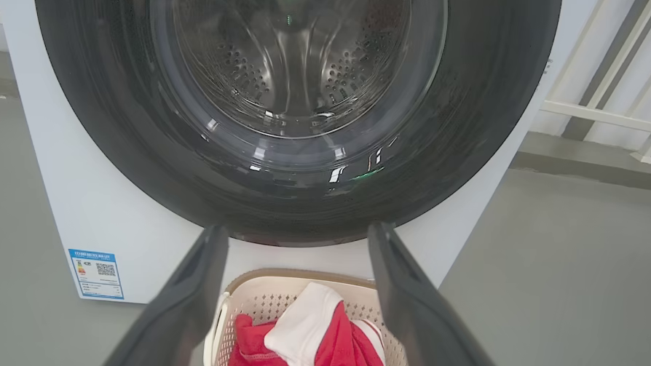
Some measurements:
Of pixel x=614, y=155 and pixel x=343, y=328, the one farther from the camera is pixel x=614, y=155.
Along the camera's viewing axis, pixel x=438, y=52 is 0.40 meters out.
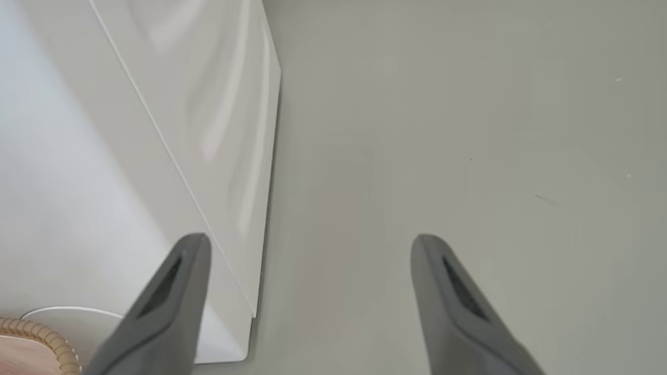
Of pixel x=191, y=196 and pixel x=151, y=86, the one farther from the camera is pixel x=191, y=196.
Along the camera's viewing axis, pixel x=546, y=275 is 0.46 meters out.
